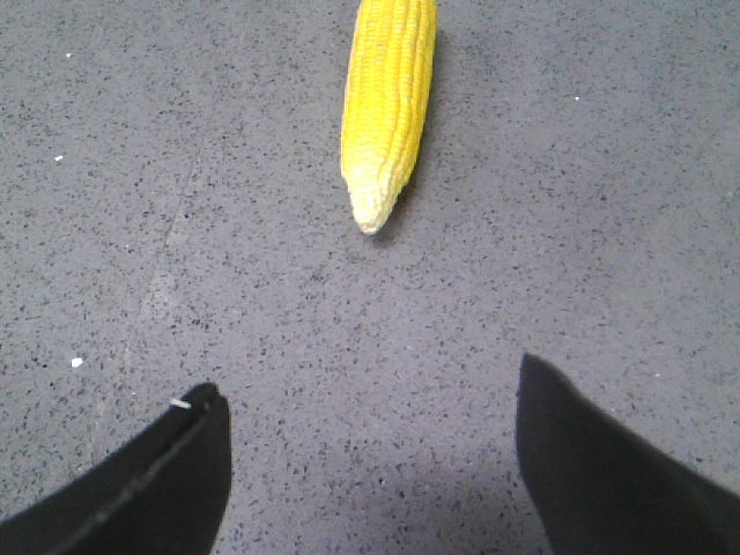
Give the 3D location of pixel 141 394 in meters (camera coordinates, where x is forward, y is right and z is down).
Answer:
(0.262, -0.103, 0.060)

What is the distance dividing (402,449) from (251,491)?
0.067 m

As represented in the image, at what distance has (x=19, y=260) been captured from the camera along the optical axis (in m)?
0.298

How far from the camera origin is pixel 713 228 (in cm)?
31.6

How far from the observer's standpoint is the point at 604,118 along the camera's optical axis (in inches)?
14.17

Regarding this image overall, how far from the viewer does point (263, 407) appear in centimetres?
26.0

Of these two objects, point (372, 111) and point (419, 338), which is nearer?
point (419, 338)

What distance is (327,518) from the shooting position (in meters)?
0.236

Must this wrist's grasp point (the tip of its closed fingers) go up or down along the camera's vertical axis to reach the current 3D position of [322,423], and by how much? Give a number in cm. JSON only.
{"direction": "down", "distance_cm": 4.0}

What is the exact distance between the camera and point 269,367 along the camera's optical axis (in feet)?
0.886

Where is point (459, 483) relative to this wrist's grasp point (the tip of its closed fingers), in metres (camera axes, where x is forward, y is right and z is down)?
(0.128, 0.037, 0.062)

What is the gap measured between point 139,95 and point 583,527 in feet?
1.175

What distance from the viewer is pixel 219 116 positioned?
1.166ft

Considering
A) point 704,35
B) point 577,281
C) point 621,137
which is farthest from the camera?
point 704,35

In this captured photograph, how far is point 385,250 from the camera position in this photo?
0.306 m

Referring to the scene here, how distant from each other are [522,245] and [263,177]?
15.1cm

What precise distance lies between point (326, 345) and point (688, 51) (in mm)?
327

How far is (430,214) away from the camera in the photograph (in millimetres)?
319

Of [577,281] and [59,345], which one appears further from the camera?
[577,281]

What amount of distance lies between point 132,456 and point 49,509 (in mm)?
14

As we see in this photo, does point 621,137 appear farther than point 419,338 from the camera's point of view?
Yes

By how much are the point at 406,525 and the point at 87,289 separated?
19.1 centimetres

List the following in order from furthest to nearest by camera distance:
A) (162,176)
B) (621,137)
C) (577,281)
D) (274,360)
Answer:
(621,137)
(162,176)
(577,281)
(274,360)

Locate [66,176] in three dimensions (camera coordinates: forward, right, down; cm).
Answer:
(32.7, -17.1, -5.0)

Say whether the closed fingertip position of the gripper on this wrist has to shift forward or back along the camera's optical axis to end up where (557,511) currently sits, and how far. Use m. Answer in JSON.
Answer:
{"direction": "back", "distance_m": 0.018}

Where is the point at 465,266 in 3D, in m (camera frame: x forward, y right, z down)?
(0.301, 0.052, 0.001)

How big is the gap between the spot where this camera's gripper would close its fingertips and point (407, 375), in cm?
15.4
